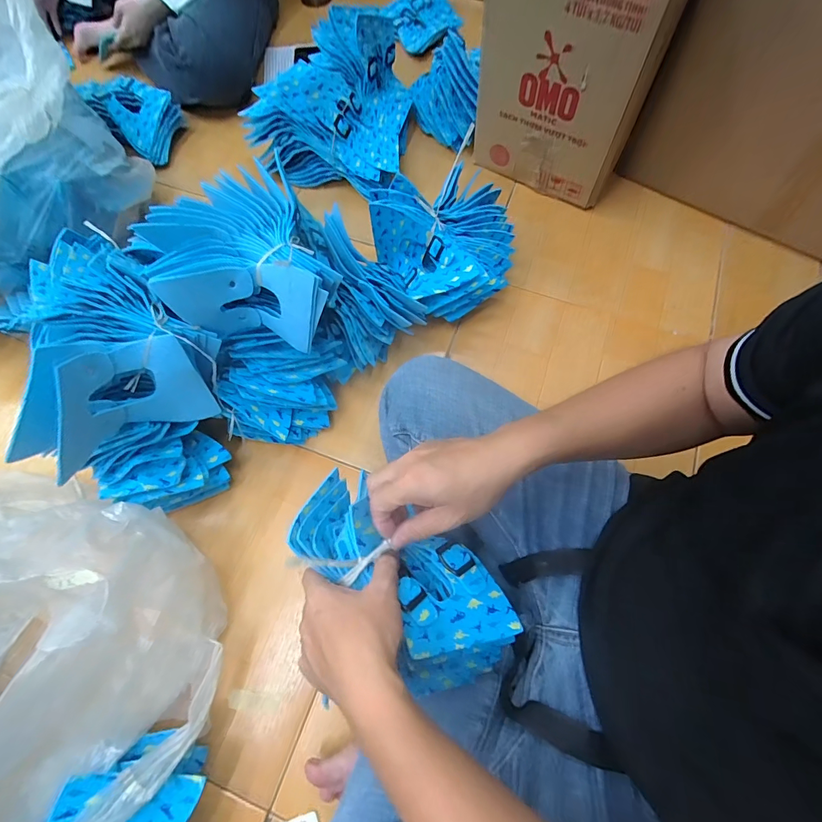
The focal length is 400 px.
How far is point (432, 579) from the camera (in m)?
0.33
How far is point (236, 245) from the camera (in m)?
0.44
